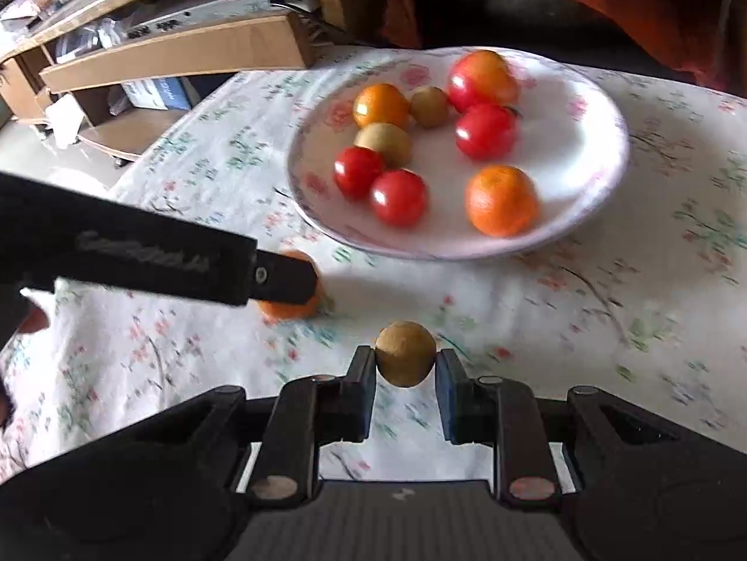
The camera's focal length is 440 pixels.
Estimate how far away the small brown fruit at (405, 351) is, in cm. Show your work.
Real size ≈ 2.3 cm
Edges: (405, 321), (405, 387)
Apparent size = 387 - 321 = 66 px
Depth = focal length × real size / apparent size = 440 × 2.3 / 66 = 15.3 cm
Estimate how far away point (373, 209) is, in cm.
21.5
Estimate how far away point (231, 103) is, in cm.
34.8
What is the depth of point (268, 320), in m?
0.209
